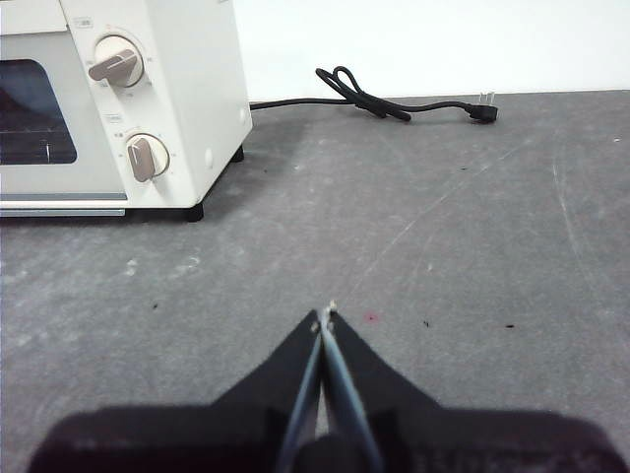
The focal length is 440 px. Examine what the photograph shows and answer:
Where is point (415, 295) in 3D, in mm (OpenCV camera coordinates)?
(66, 43, 317)

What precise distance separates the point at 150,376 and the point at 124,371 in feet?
0.061

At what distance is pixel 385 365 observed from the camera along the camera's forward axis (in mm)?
95

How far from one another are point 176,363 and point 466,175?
340 millimetres

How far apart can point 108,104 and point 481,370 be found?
32.7cm

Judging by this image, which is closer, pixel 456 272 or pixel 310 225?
pixel 456 272

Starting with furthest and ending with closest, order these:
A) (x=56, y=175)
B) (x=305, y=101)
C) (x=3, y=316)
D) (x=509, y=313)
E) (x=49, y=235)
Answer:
(x=305, y=101) > (x=49, y=235) > (x=56, y=175) > (x=3, y=316) > (x=509, y=313)

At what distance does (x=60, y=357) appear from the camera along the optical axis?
29.0 centimetres

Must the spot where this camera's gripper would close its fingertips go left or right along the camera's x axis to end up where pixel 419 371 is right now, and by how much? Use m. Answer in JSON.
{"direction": "right", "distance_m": 0.057}

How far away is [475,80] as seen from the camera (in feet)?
2.270

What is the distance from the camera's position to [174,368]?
27.6cm

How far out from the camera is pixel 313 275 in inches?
13.58

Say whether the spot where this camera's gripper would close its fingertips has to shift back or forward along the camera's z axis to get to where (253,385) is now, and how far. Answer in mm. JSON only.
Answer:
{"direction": "back", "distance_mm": 49}

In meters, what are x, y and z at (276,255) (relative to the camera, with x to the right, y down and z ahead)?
(-0.039, 0.017, 0.370)

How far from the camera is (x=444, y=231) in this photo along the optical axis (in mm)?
384

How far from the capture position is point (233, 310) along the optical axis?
0.316m

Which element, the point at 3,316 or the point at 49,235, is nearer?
the point at 3,316

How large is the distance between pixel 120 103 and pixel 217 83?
0.373 ft

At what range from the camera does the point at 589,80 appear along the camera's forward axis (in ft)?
2.206

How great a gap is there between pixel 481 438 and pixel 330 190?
41.7cm

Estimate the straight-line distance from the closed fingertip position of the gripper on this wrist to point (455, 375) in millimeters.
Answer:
155

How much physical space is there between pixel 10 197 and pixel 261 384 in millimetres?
436

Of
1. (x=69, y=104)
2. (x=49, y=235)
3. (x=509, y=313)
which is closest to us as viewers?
(x=509, y=313)

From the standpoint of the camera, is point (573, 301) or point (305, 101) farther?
point (305, 101)

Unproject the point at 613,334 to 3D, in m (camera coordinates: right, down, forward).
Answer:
(0.179, 0.061, 0.274)

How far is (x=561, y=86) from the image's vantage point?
683mm

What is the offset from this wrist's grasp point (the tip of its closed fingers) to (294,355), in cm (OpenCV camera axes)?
(-0.6, 0.1, -3.6)
